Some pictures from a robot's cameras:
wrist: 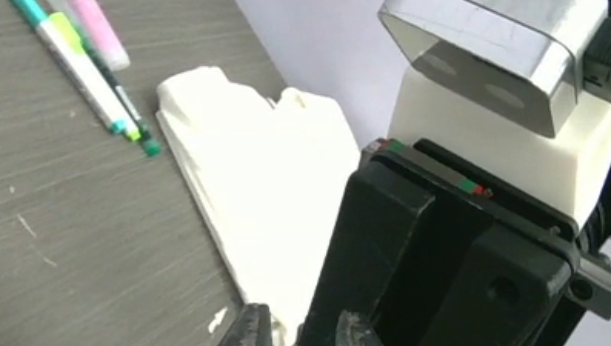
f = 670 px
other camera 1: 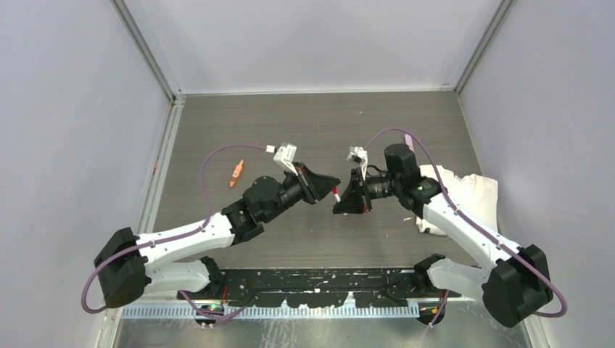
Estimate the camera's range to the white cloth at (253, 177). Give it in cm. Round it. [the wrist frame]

around 55 cm

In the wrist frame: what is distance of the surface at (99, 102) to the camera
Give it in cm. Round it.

around 49 cm

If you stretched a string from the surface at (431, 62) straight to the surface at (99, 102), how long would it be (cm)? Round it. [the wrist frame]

around 38 cm

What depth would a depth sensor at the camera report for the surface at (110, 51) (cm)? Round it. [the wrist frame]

around 52 cm

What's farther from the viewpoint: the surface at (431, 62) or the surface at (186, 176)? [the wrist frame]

the surface at (186, 176)

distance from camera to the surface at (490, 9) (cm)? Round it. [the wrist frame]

around 14 cm

